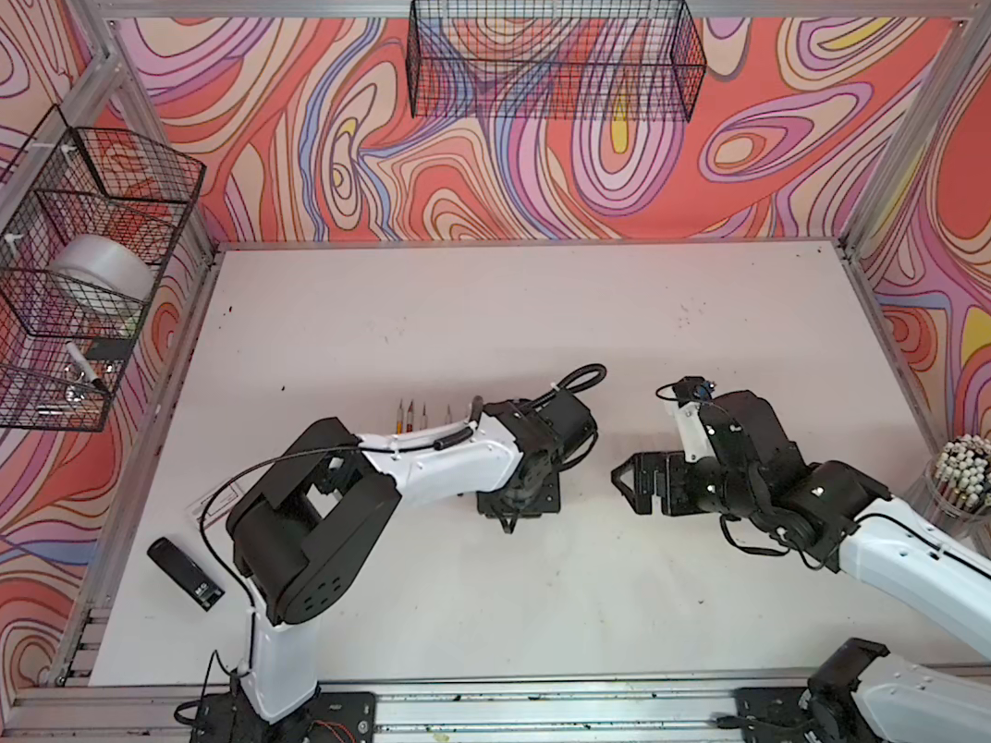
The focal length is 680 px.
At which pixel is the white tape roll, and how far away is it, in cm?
(105, 274), 73.9 cm
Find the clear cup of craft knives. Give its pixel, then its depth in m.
(971, 477), 0.743 m
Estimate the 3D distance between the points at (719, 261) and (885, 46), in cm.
41.9
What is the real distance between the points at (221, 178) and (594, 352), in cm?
69.7
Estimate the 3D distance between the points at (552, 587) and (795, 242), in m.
0.802
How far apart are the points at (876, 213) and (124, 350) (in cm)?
118.9
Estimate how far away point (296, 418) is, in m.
0.526
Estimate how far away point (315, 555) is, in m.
0.481
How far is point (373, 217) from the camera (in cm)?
122.0
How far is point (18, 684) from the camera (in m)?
0.776
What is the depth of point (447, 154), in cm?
112.8
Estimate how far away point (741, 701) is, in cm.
76.3
